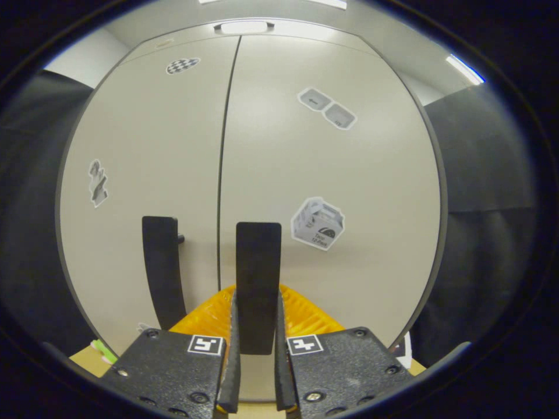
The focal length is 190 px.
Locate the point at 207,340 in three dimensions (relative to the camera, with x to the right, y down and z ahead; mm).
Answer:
(-29, 65, 58)

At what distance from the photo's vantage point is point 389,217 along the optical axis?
16.7 cm

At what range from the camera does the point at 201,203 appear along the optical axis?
15.0cm

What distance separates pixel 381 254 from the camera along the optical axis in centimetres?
16.6

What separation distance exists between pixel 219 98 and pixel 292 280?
219 mm

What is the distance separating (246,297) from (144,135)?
201 mm

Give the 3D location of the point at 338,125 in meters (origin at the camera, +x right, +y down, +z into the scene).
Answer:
(0.062, -0.095, 0.165)

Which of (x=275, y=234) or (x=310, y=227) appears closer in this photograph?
(x=275, y=234)

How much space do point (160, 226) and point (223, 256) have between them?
2.52 inches

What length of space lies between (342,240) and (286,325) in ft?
0.340

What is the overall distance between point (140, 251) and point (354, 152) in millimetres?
238

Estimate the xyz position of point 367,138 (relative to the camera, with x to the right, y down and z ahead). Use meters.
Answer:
(0.094, -0.083, 0.167)

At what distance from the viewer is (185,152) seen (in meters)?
0.149

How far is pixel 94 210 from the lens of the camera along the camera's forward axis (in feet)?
0.426

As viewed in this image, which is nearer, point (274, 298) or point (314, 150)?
point (274, 298)

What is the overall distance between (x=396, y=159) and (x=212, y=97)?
0.212 metres

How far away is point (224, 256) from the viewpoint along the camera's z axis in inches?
5.96

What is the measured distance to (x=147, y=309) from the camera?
0.137m

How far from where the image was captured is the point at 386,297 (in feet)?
0.547

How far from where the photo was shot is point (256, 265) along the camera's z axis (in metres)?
0.119
